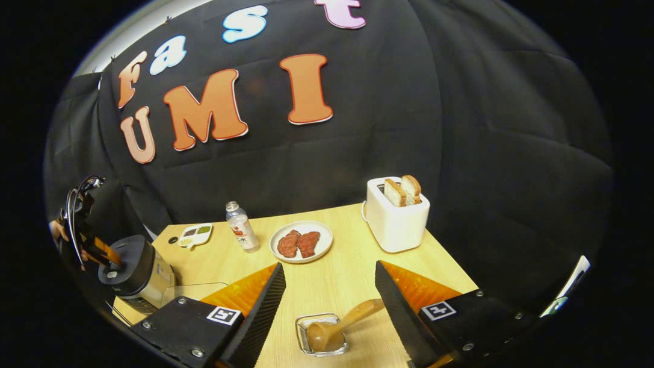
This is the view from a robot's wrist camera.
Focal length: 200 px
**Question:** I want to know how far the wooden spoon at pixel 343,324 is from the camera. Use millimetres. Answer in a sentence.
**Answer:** From where the picture was taken, the wooden spoon at pixel 343,324 is about 194mm away.

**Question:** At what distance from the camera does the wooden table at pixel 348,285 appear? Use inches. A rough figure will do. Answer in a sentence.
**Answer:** Measured from the camera, the wooden table at pixel 348,285 is 16in away.

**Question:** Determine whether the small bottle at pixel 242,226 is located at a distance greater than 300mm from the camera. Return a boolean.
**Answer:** True

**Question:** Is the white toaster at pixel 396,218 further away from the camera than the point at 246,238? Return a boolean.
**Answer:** False

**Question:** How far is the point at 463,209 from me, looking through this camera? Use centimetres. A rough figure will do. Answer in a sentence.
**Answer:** The distance from the camera to the point at 463,209 is 69cm.

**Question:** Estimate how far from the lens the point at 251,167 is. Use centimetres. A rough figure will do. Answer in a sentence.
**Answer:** In camera coordinates, the point at 251,167 has a depth of 77cm.

